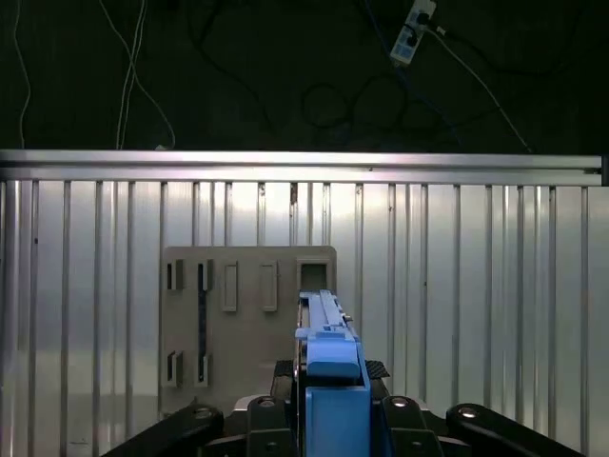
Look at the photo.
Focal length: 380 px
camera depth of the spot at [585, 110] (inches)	51
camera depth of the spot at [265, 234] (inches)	18
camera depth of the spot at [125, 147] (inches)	51
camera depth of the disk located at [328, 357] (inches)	5
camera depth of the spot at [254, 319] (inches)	18
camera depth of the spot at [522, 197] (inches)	18
